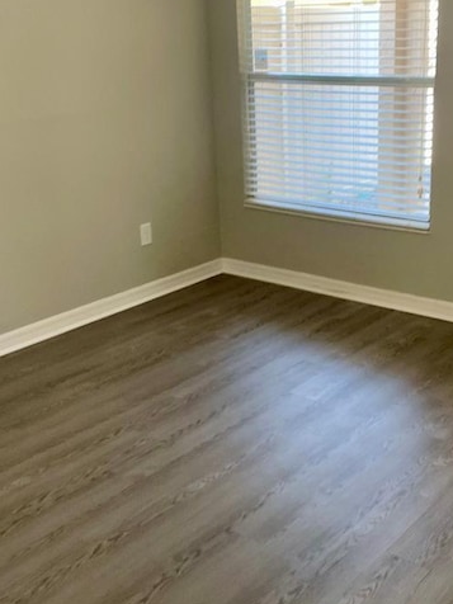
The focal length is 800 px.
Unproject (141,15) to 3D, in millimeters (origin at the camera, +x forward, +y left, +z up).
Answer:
(3948, 428, 1439)

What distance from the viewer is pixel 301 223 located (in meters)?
4.32

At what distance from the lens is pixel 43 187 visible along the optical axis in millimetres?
3730

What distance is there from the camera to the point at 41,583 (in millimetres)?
2235

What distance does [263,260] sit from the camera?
4560 mm

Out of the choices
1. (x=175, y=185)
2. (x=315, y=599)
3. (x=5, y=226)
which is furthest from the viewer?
(x=175, y=185)

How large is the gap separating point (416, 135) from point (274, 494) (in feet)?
6.50

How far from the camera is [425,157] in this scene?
12.2 feet

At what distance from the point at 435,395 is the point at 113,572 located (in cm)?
145

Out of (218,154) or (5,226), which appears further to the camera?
(218,154)

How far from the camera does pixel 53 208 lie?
12.5 feet

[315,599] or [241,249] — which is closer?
[315,599]

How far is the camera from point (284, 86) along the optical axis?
4.20m

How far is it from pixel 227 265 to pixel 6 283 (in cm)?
146

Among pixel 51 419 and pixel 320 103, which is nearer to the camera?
pixel 51 419

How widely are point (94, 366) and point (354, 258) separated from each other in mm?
1464

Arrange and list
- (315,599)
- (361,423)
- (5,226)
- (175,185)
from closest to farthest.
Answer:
(315,599)
(361,423)
(5,226)
(175,185)

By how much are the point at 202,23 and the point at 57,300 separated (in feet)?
5.58

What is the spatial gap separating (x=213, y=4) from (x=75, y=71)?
995mm

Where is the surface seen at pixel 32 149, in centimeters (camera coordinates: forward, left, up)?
(364, 88, 70)

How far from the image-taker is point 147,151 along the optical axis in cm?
416

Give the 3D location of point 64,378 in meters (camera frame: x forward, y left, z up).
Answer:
(3.44, 0.68, -0.32)

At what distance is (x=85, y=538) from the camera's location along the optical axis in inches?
94.6
